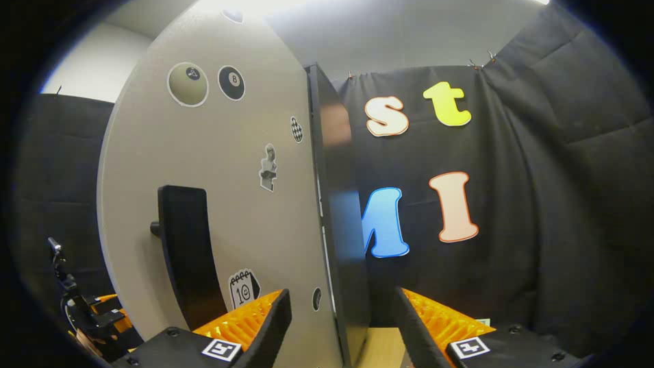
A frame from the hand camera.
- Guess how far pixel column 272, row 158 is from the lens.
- About 259 mm from the camera.
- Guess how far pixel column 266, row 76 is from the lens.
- About 268 mm from the camera.
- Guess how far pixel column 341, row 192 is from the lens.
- About 466 mm from the camera.
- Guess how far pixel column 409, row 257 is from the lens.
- About 740 mm from the camera.
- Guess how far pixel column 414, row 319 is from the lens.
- About 87 mm from the camera.
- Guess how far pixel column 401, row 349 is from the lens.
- About 464 mm from the camera.
